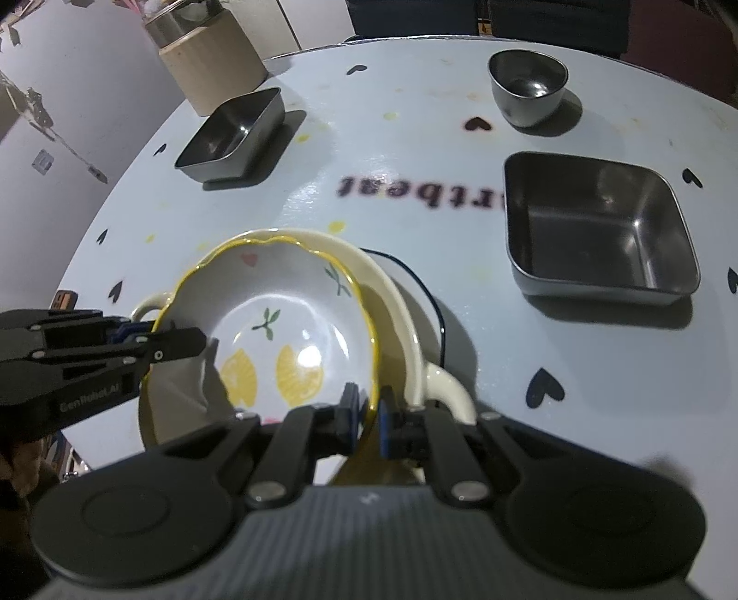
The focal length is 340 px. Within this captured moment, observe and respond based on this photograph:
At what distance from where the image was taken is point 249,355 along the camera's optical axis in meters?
0.22

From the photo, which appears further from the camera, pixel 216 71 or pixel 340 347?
pixel 216 71

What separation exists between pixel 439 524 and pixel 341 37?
243.0cm

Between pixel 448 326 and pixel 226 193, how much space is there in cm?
31.3

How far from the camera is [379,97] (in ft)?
1.27

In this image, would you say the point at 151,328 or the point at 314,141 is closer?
the point at 151,328

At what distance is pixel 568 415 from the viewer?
205 mm

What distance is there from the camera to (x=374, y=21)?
2.429 feet

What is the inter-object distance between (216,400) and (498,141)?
0.35m

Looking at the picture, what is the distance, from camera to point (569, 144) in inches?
11.31

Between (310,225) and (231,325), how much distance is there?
140 mm

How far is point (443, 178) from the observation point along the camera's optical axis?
0.31 meters

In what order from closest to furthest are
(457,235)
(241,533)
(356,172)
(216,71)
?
(241,533) < (457,235) < (356,172) < (216,71)

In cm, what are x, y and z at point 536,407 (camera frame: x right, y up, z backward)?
(11.4, -6.4, -21.3)

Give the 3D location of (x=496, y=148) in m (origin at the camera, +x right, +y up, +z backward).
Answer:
(0.128, 0.170, -0.306)

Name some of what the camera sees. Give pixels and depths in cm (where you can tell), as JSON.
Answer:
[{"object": "square steel tray", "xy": [595, 226], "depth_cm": 24.3}, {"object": "thin dark-rimmed plate", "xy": [429, 300]}]

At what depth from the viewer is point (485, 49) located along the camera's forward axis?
0.39 m

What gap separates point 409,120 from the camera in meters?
0.35
